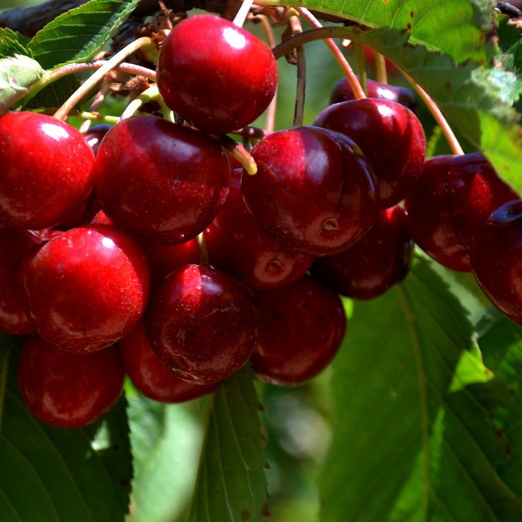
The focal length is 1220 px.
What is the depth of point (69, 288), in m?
0.198
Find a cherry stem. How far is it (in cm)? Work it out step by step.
Location: (98, 76)
Endpoints: (53, 116), (148, 36)
Apparent size = sqrt((148 - 53)^2 + (116 - 36)^2) = 124 px
Real size ≈ 2.2 cm
Distance = focal length * real size / apparent size = 1220 * 2.2 / 124 = 21.6 cm
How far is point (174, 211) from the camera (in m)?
0.199
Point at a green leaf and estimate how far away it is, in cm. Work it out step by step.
Location: (414, 412)
Endpoints: (416, 518), (418, 259)
Apparent size = sqrt((418 - 416)^2 + (518 - 259)^2) = 259 px
Real size ≈ 5.9 cm
Distance = focal length * real size / apparent size = 1220 * 5.9 / 259 = 27.8 cm
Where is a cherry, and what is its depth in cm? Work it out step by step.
Location: (311, 190)
Endpoints: (253, 148), (367, 230)
Apparent size = sqrt((367 - 253)^2 + (230 - 148)^2) = 140 px
Real size ≈ 2.3 cm
Distance = focal length * real size / apparent size = 1220 * 2.3 / 140 = 20.0 cm
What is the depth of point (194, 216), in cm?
20.1
